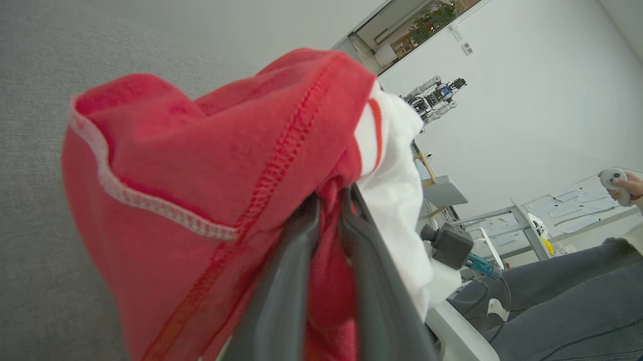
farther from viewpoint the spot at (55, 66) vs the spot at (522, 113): the spot at (522, 113)
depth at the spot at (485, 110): 3.46 metres
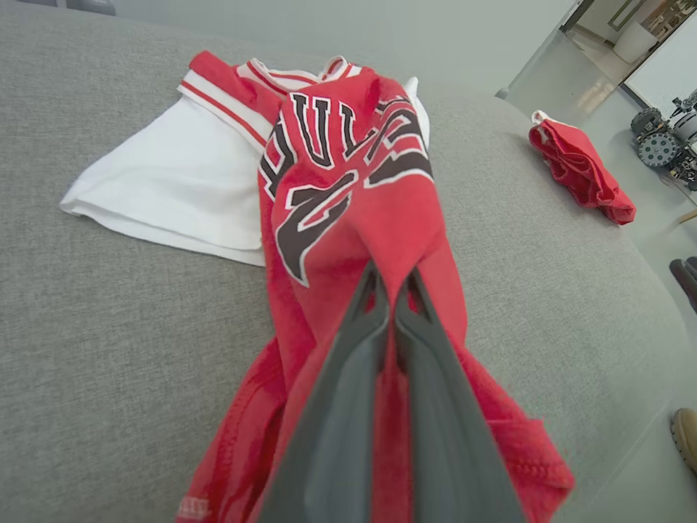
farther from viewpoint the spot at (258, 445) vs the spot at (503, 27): the spot at (503, 27)
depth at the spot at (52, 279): 0.16 metres
